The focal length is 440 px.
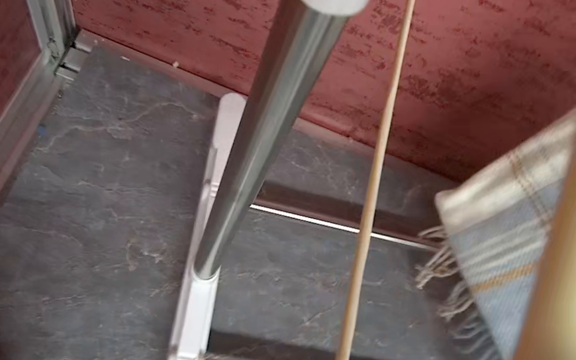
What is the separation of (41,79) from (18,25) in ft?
0.193

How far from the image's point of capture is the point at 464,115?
0.520 m

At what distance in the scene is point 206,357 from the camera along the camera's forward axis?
0.406 meters

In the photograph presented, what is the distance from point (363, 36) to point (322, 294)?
10.13 inches

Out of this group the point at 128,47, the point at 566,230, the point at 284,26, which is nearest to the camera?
the point at 566,230

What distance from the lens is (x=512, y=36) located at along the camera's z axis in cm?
41.9

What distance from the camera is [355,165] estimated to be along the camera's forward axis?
1.848 feet

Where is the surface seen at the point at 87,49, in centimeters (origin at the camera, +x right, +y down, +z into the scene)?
(-24.5, -14.8, 53.8)

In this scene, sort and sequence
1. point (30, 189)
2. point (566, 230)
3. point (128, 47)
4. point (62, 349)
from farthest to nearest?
point (128, 47)
point (30, 189)
point (62, 349)
point (566, 230)

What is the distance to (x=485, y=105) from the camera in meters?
0.498

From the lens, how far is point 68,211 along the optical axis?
1.434ft

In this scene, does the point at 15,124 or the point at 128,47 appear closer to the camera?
the point at 15,124

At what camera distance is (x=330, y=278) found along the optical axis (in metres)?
0.492

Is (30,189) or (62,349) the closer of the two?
(62,349)

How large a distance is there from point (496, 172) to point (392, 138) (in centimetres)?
28.6

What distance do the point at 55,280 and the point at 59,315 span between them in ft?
0.105

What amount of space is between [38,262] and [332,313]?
0.297m

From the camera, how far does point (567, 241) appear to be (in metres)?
0.066

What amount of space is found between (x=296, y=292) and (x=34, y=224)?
0.882 feet

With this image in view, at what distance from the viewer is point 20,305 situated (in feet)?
1.292

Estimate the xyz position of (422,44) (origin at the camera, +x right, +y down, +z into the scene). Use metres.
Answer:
(0.133, -0.126, 0.451)

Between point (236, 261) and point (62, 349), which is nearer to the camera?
point (62, 349)

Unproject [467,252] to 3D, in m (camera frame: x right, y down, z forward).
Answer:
(0.127, 0.048, 0.319)
